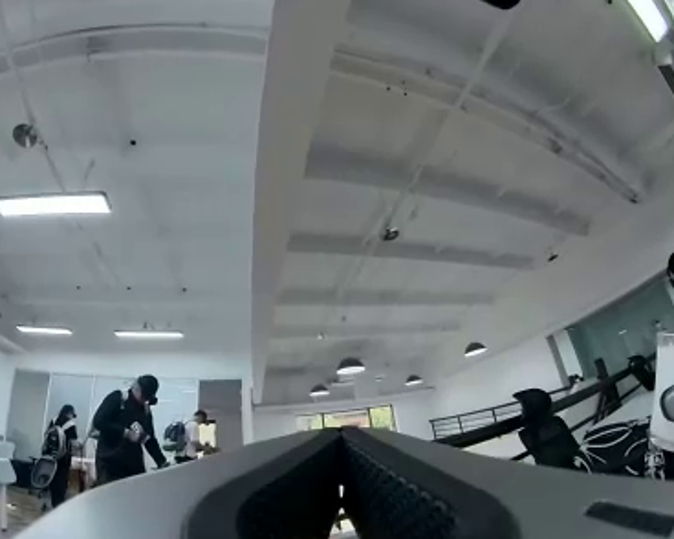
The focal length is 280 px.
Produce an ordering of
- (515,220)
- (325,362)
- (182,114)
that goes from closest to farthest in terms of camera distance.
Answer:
1. (182,114)
2. (515,220)
3. (325,362)

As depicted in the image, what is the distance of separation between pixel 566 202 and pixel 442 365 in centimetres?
596.2

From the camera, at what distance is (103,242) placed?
134.92 inches

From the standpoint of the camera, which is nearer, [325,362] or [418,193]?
[418,193]

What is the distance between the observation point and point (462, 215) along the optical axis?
13.567ft

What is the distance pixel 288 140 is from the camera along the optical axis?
1070mm

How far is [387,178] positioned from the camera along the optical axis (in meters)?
3.22

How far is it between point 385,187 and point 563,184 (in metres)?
3.01

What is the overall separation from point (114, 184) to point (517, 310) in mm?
8226

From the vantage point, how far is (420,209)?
3.95m

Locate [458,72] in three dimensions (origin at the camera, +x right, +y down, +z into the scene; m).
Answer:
(1.027, -1.713, 2.028)

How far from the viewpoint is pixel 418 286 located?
19.408 feet

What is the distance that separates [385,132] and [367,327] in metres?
5.04

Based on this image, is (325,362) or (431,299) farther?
(325,362)

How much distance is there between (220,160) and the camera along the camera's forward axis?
2.82 m

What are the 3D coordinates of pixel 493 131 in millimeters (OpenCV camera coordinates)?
(1777, -1622, 2795)

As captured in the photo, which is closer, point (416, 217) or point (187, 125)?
point (187, 125)

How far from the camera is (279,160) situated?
1140 millimetres

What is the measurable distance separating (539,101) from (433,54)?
1.32m

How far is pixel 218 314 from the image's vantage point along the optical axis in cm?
556.3

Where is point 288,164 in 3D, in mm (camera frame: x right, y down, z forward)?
(-209, -459, 1166)

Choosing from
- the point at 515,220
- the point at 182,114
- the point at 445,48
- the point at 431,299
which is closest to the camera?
the point at 445,48

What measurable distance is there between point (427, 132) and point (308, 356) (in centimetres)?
665.1
